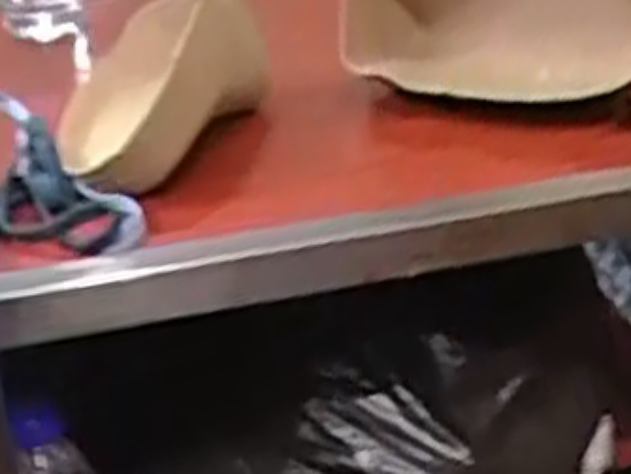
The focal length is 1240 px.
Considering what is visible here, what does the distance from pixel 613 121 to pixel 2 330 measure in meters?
0.341

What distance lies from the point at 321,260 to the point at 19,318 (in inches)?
5.22

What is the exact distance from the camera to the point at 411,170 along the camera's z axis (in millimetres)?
674

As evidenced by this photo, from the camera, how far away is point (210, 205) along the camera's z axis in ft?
2.039

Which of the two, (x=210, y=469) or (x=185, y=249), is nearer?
(x=185, y=249)

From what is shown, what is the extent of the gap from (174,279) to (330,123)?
0.249 m

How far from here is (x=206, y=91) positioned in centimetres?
63.1

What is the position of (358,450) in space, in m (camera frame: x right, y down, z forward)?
(0.025, 0.122, 0.702)

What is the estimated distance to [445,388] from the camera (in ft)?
2.265

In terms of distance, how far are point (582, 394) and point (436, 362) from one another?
0.341 ft

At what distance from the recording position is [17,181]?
629mm

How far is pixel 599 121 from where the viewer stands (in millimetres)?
674

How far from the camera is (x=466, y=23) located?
73.2 cm

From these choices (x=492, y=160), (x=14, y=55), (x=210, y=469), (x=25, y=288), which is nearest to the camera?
(x=25, y=288)

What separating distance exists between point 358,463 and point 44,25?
0.491 m

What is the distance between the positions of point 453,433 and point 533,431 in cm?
5.7

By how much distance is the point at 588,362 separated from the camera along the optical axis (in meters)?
0.739

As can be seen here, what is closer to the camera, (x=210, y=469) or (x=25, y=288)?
(x=25, y=288)

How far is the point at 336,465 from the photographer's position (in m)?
0.702

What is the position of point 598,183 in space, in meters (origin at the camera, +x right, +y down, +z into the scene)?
(0.134, -0.025, 0.592)

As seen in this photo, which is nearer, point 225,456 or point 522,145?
point 522,145

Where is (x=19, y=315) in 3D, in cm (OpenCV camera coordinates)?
(-12.6, 3.3, 52.3)

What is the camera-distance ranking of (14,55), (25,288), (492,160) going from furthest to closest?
(14,55) → (492,160) → (25,288)
